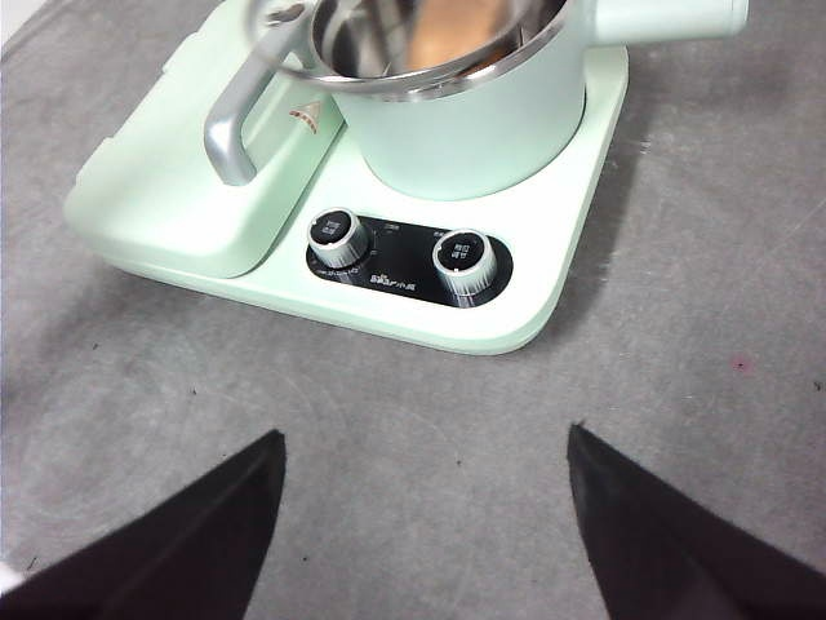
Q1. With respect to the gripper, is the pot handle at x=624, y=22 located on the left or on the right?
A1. It's right for the pot handle at x=624, y=22.

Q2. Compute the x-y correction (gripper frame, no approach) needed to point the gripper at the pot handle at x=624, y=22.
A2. The gripper should go 11.1 cm to the right and 10.2 cm up.

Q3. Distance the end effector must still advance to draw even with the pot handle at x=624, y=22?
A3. The pot handle at x=624, y=22: 25.5 cm.

